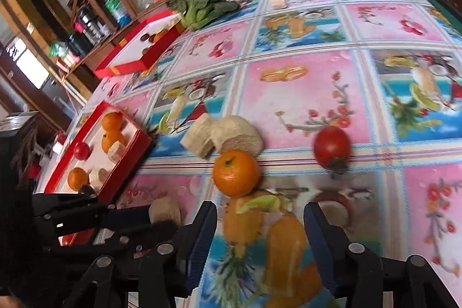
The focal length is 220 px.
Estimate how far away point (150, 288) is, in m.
0.054
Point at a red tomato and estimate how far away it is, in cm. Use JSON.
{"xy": [331, 145], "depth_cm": 13.9}
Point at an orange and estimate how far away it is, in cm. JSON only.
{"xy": [236, 172], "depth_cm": 15.0}
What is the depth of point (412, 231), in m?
0.112
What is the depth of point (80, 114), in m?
0.396
